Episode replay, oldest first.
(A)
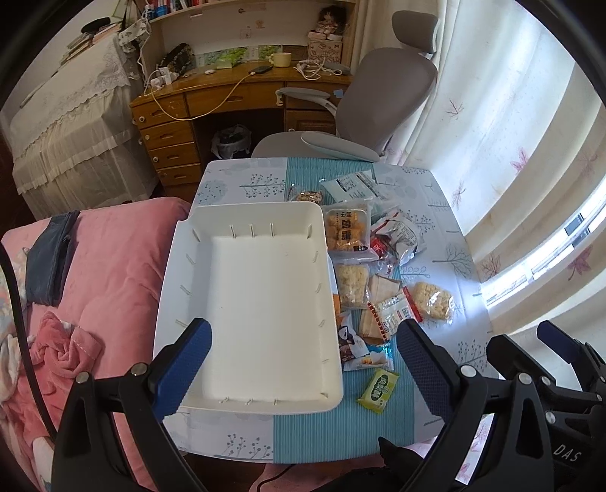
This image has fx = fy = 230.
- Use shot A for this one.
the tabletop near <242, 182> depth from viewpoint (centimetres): 52.5
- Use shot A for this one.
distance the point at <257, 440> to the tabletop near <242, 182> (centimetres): 53.0
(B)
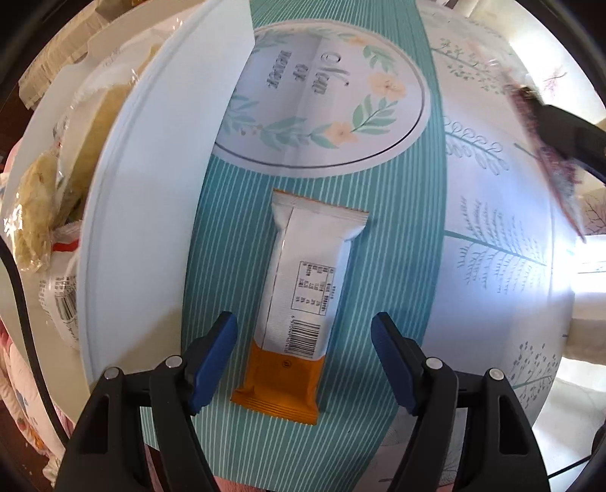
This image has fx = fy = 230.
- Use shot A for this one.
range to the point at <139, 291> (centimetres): 50.6
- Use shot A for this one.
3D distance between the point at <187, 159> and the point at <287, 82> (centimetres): 72.1
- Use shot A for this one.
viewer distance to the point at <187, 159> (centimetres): 116.6
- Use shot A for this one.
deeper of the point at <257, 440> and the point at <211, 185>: point at <211, 185>
